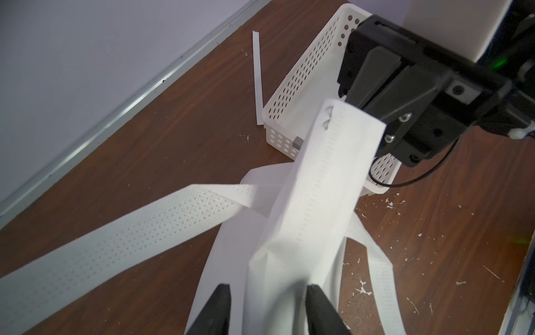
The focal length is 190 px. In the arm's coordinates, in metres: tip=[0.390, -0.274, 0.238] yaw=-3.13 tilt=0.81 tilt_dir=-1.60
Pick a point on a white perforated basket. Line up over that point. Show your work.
White perforated basket: at (309, 84)
Spot straight below the gripper: (267, 283)
Error right in the image ≈ 0.099 m
Error up in the image ≈ 0.324 m
Image right, in the arm's axes = (cos(yaw), sin(yaw)) = (cos(-3.13), sin(-3.13)) = (-1.000, -0.012)
Image up, in the arm's axes = (-sin(yaw), cos(yaw)) = (0.012, -1.000)
Move = error right × image right + error up × image up = 0.099 × (-1.000, -0.012) + 0.324 × (0.012, -1.000) = (-0.095, -0.325) m
Target = tip + move = (0.390, -0.274) + (-0.095, -0.325) = (0.295, -0.599) m
Distance to move = √((-0.095)² + (-0.325)²) = 0.339 m
Lined up before moving (within 0.02 m)? 0.339 ≥ 0.02, so no
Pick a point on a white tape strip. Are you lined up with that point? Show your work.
White tape strip: at (259, 99)
Spot straight below the gripper: (267, 283)
Error right in the image ≈ -0.008 m
Error up in the image ≈ 0.287 m
Image right, in the arm's axes = (cos(yaw), sin(yaw)) = (cos(-3.13), sin(-3.13)) = (-1.000, -0.012)
Image up, in the arm's axes = (-sin(yaw), cos(yaw)) = (0.012, -1.000)
Move = error right × image right + error up × image up = -0.008 × (-1.000, -0.012) + 0.287 × (0.012, -1.000) = (0.011, -0.287) m
Target = tip + move = (0.390, -0.274) + (0.011, -0.287) = (0.401, -0.561) m
Distance to move = √(0.011² + (-0.287)²) = 0.287 m
Lined up (within 0.02 m)? 0.287 ≥ 0.02, so no
